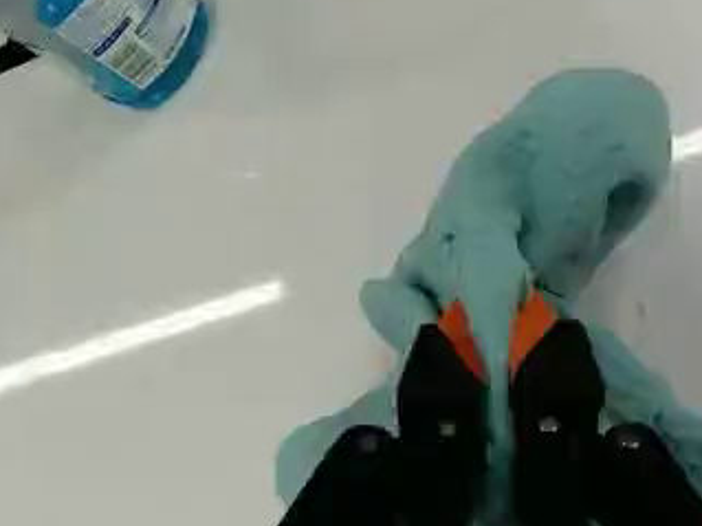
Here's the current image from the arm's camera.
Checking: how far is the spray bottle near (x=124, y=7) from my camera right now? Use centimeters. 41.6 centimeters.
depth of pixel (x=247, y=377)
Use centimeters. 37.5 centimeters.
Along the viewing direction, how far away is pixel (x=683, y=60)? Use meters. 0.304 meters.
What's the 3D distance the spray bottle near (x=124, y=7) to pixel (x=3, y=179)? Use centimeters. 19.9 centimeters.
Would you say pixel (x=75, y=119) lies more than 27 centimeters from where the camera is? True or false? True.
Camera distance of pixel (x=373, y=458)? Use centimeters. 12.5 centimeters.
